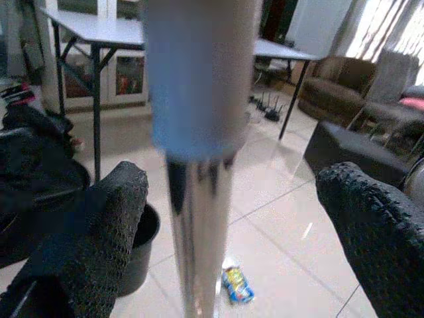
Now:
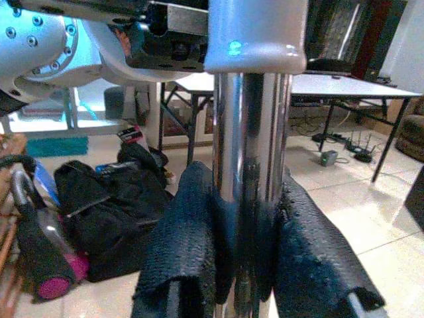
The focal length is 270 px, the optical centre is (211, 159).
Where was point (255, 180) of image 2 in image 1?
moved
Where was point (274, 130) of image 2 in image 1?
moved
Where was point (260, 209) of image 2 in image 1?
moved
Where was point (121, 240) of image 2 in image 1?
[15, 221]
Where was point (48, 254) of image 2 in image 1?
out of view
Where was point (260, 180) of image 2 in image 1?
moved
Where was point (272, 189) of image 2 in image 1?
moved
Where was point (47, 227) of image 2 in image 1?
out of view
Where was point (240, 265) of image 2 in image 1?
moved
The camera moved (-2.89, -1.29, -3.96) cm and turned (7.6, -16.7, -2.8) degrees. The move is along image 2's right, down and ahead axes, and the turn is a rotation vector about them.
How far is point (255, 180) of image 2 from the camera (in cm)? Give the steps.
Match in image 1: it moved, so can't triangulate
Depth by eye ≈ 6.3 cm
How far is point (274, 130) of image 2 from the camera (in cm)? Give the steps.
Match in image 1: it moved, so can't triangulate
Depth by eye ≈ 6.1 cm
